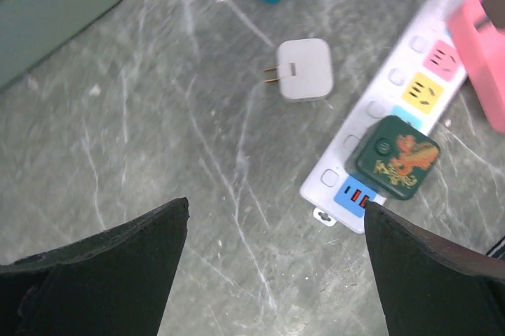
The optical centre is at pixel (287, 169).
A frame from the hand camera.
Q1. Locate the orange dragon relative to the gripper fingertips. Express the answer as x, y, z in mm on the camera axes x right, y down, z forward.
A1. (114, -30, 98)

